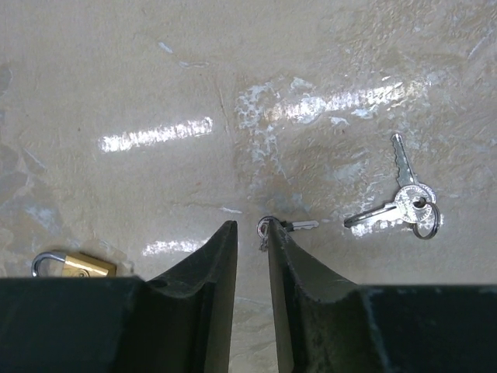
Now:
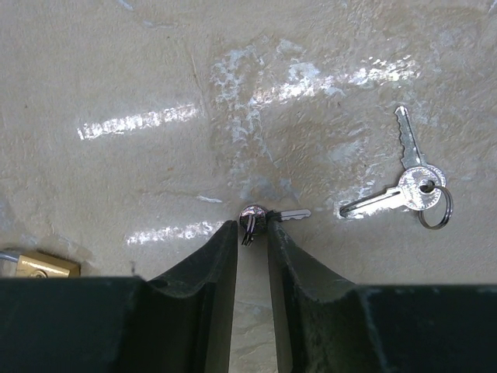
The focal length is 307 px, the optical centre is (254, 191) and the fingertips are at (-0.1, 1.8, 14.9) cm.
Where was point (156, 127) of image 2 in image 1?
[188, 148]
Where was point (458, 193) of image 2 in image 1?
[447, 209]
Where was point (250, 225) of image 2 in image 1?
[266, 233]
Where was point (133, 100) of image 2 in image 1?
[169, 126]
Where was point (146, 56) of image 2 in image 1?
[181, 89]
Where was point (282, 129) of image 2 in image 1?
[295, 151]
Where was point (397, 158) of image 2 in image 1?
[393, 177]
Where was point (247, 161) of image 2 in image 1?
[264, 178]
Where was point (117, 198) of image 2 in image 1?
[151, 208]
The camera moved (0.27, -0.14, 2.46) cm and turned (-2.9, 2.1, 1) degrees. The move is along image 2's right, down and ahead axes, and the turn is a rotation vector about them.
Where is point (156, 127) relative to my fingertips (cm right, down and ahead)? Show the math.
In image 1: (188, 148)
Lens distortion: small
With the camera's turn undone = (188, 148) rotated by (2.9, -2.1, -1) degrees = (175, 133)
Shift in x = 175 − 156 = 19 px
Pixels from centre = 175 − 254 = -79 px
Depth = (focal length × move right − pixels from centre × move ahead) ÷ shift = (307 × 0.27 − (-79) × 2.46) ÷ 19 = (82.89 − (-194.34)) ÷ 19 = 277.23 ÷ 19 = 14.6 cm
Right of the camera = (x − centre x) × depth ÷ focal length = (156 − 254) × 14.6 ÷ 307 = -4.7 cm
Down from the camera = (y − centre y) × depth ÷ focal length = (127 − 191) × 14.6 ÷ 307 = -3.0 cm
Offset = (right, down, depth) − fingertips = (-4.7, -3.0, 14.6) − (-0.1, 1.8, 14.9) = (-4.6, -4.8, -0.3) cm
Between the fingers? no
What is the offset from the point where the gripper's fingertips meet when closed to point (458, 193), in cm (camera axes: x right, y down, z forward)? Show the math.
In image 1: (447, 209)
Lens distortion: small
With the camera's turn undone = (447, 209) rotated by (2.9, -2.1, -1) degrees = (432, 190)
Shift in x = 432 − 458 = -26 px
Pixels from centre = 432 − 254 = 178 px
Depth = (focal length × move right − pixels from centre × move ahead) ÷ shift = (307 × 0.27 − 178 × 2.46) ÷ (-26) = (82.89 − 437.88) ÷ (-26) = -354.99 ÷ (-26) = 13.7 cm
Right of the camera = (x − centre x) × depth ÷ focal length = (458 − 254) × 13.7 ÷ 307 = 9.1 cm
Down from the camera = (y − centre y) × depth ÷ focal length = (193 − 191) × 13.7 ÷ 307 = 0.1 cm
Offset = (right, down, depth) − fingertips = (9.1, 0.1, 13.7) − (-0.1, 1.8, 14.9) = (9.2, -1.7, -1.2) cm
Between the fingers? no
